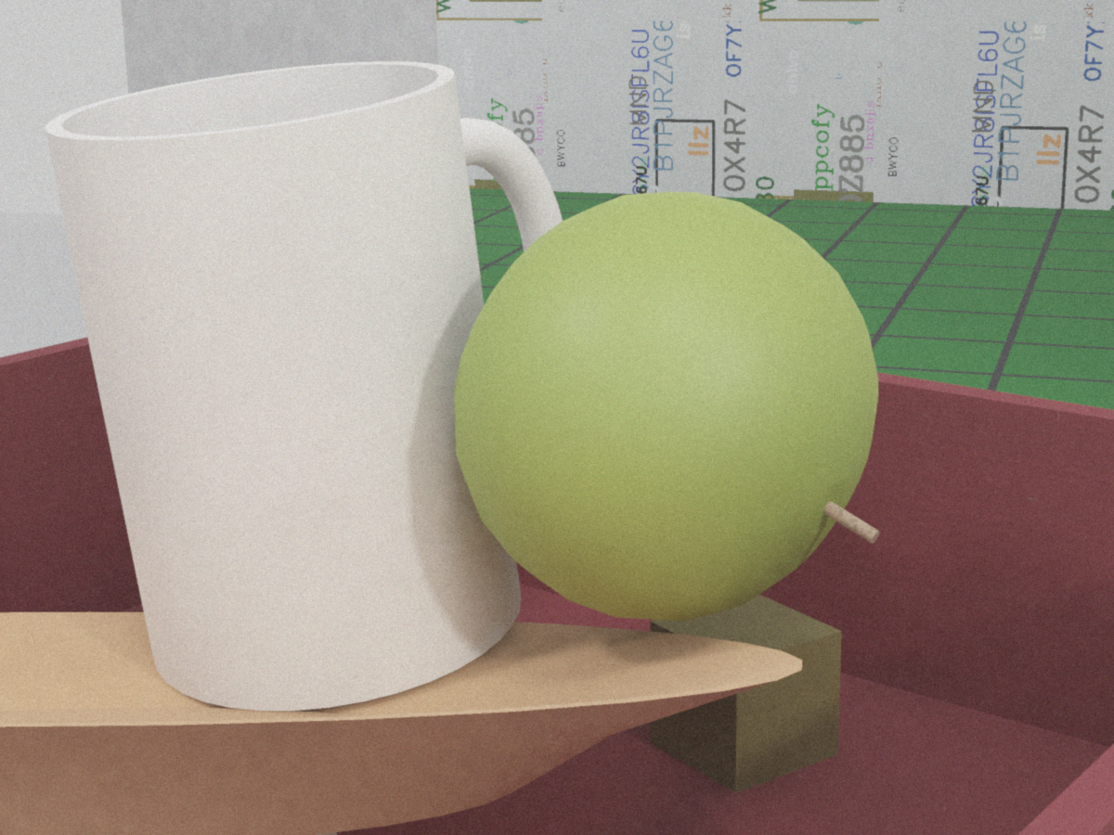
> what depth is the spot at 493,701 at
It's about 0.326 m away.
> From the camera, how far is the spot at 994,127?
It's roughly 1.059 m from the lens.
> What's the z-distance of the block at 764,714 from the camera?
Depth: 0.361 m.
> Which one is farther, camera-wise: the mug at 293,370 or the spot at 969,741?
Looks like the spot at 969,741.
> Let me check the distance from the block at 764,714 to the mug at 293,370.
It comes to 0.122 m.
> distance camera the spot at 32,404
Estimated at 0.430 m.
